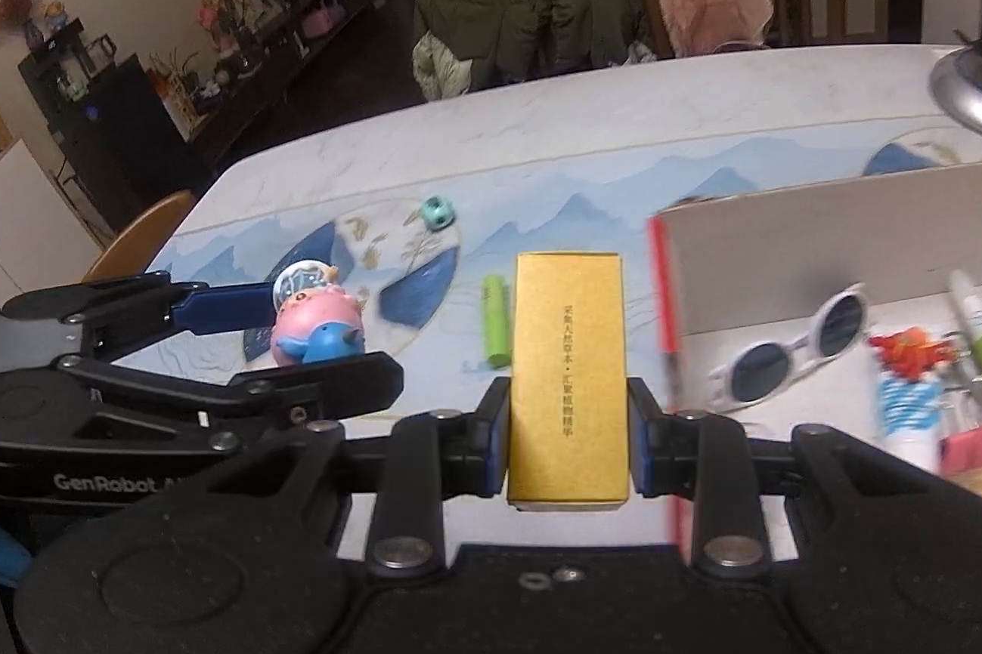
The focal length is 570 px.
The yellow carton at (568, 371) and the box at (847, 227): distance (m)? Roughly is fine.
About 0.24 metres apart.
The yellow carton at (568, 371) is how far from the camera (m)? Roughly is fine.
Approximately 0.13 metres.
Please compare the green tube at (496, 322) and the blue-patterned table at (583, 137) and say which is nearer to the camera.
The green tube sits closer.
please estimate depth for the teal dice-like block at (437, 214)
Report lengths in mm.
That's 521 millimetres.
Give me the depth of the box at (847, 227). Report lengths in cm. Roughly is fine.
Somewhere near 30 centimetres.
